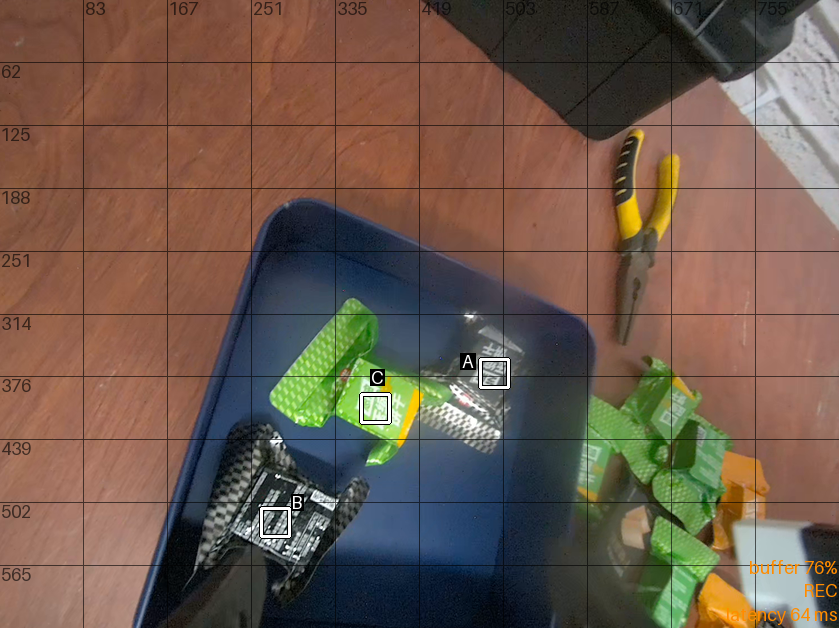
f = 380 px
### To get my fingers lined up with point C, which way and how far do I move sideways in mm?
left by 19

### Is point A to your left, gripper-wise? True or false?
false

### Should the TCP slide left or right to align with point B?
left

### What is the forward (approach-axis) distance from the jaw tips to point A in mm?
132

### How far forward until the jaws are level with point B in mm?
63

